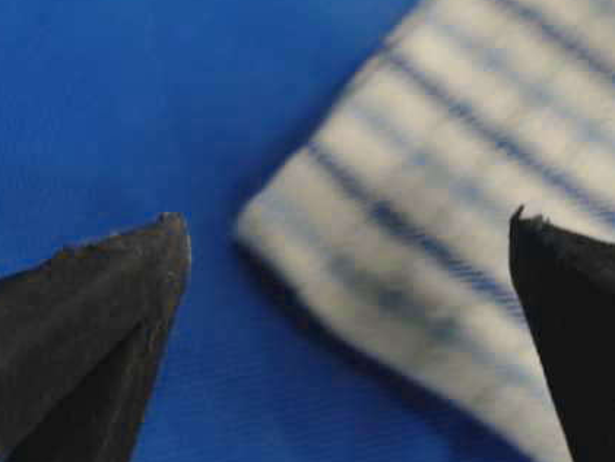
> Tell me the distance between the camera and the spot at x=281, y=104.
Its depth is about 19.5 centimeters.
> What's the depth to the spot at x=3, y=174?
That's 19.1 centimeters.
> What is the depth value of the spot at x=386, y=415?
Its depth is about 17.8 centimeters.
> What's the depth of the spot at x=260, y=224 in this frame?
Depth: 18.7 centimeters.
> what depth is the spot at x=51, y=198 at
It's 18.9 centimeters away.
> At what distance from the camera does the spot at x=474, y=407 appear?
17.7 centimeters, roughly.
